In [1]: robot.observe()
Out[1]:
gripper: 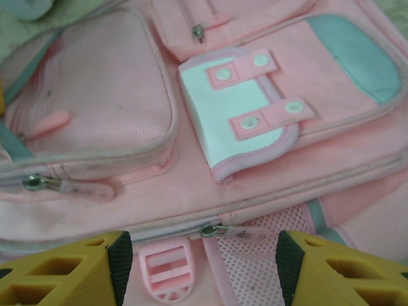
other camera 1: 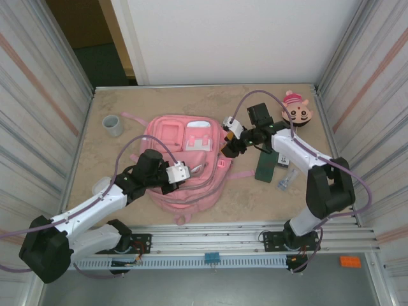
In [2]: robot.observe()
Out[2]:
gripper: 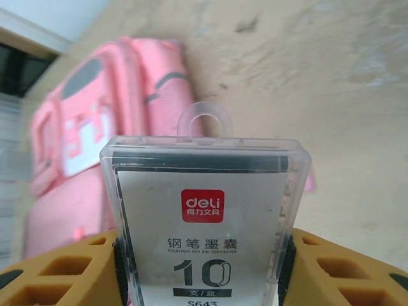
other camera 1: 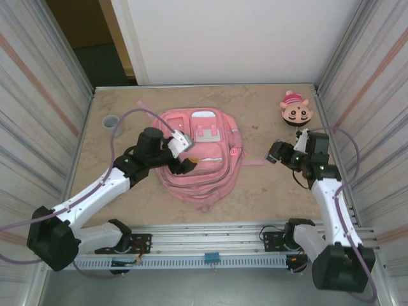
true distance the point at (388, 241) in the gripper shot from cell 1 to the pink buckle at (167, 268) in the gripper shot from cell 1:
14 cm
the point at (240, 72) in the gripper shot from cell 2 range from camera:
29 cm
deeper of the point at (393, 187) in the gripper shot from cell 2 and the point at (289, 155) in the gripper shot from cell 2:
the point at (393, 187) in the gripper shot from cell 2
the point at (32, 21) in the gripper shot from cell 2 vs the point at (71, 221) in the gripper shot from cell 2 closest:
the point at (71, 221) in the gripper shot from cell 2
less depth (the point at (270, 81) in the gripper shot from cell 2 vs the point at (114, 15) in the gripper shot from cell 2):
the point at (270, 81) in the gripper shot from cell 2
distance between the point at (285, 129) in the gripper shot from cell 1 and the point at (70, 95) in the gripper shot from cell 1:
18 cm
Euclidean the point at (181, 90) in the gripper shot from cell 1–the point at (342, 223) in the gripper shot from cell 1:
15 cm
